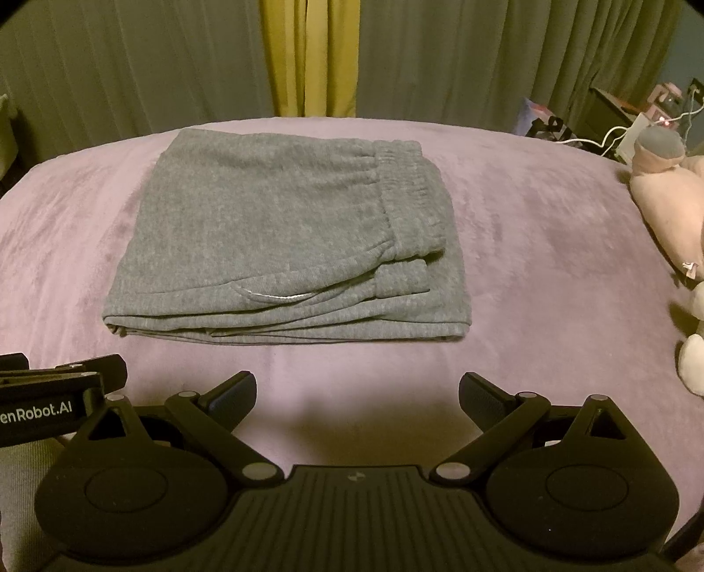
[request] Give the depth of pixel (507, 436) relative to the camera.
A: 3.7 centimetres
B: 11.4 centimetres
C: 6.5 centimetres
D: 19.9 centimetres
[reply] C
[request] pixel (91, 329) further from lens than the pink plush blanket @ (550, 247)
A: Yes
B: No
[reply] B
[request] the depth at pixel (361, 221)?
A: 27.8 centimetres
B: 15.7 centimetres
[reply] A
[request] How far away does pixel (388, 451) sit from the point where this was shot?
A: 8.9 centimetres
B: 22.9 centimetres
C: 14.3 centimetres
[reply] B
[request] how far is the pink plush blanket @ (550, 247) from pixel (258, 110) in real life
A: 151.2 centimetres
B: 76.3 centimetres
C: 107.4 centimetres
D: 54.2 centimetres
[reply] C
[request] Which is nearer in depth, pixel (372, 431) or pixel (384, 200)?
A: pixel (372, 431)
B: pixel (384, 200)
[reply] A
[request] What's the spatial distance between pixel (384, 200) and pixel (388, 451)?
A: 20.7 centimetres
B: 41.2 centimetres
C: 81.9 centimetres
D: 10.4 centimetres
[reply] A
[request] Work out how far pixel (258, 110) is from the camera's viewpoint.
A: 164.2 centimetres
B: 268.5 centimetres
C: 439.0 centimetres
D: 100.5 centimetres
[reply] D
